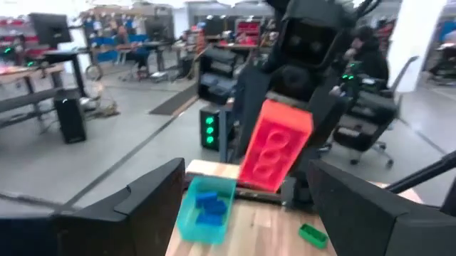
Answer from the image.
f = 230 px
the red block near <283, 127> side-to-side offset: 2.2 centimetres right
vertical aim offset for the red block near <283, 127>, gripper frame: 1.0 centimetres up
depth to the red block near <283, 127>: 13.7 centimetres
